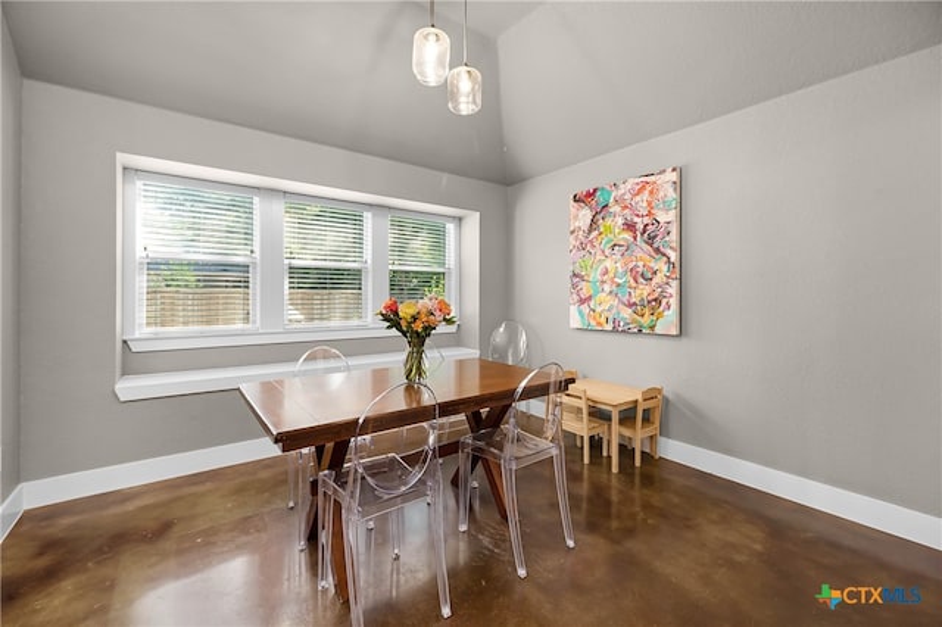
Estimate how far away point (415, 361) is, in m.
2.36
